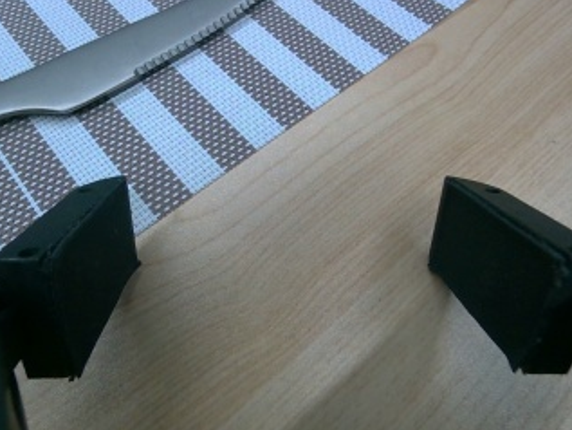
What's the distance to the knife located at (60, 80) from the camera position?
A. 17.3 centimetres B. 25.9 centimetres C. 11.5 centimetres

C

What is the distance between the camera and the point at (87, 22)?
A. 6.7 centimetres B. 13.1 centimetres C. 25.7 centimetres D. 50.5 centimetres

B

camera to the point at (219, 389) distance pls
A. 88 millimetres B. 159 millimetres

A

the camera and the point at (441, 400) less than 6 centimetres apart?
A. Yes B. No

B

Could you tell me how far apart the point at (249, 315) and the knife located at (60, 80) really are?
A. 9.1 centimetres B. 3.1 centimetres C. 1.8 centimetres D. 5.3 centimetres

A

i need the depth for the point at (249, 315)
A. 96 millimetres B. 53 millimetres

A

